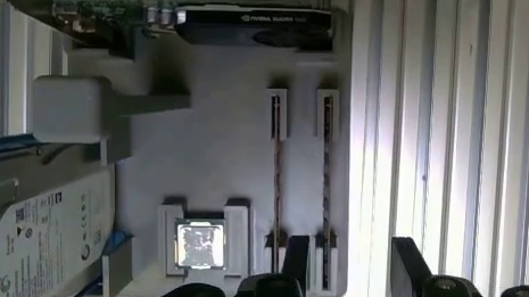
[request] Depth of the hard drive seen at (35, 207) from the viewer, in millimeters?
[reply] 240 millimeters
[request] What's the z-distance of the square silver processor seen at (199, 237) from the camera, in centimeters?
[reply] 32.2 centimeters
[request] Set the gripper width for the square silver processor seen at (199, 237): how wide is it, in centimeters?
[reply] 3.4 centimeters
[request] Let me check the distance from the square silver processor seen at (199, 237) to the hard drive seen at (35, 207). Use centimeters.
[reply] 11.2 centimeters
